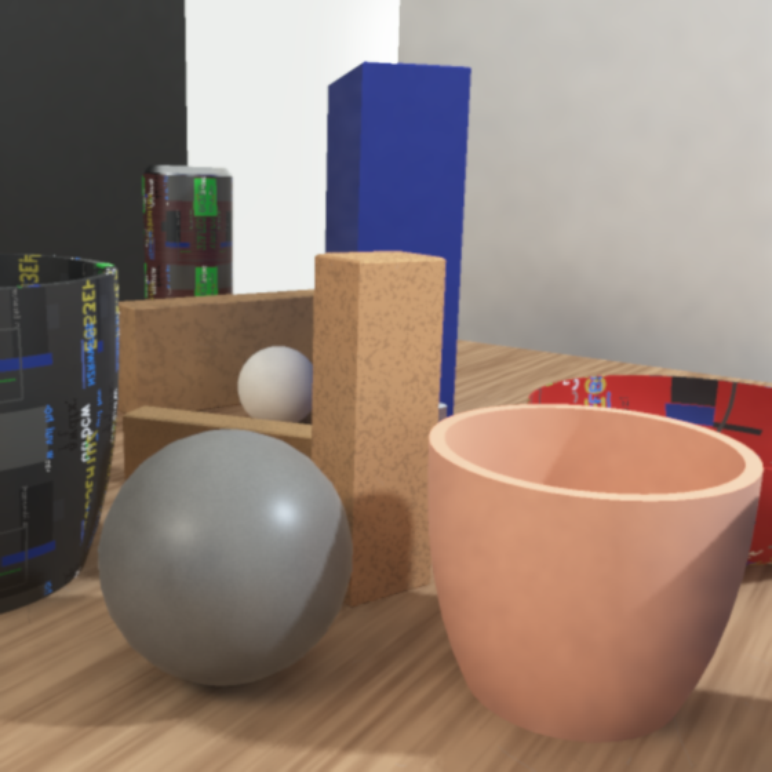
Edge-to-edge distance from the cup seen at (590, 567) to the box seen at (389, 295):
25mm
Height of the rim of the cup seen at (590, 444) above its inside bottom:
65mm
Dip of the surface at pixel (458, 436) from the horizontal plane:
90 degrees
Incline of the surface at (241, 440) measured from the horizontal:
8 degrees
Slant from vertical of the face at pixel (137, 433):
0 degrees
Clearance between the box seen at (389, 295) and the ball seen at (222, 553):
16mm
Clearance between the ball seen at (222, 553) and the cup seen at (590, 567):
21mm
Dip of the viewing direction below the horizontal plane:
13 degrees
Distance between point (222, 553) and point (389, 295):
97mm
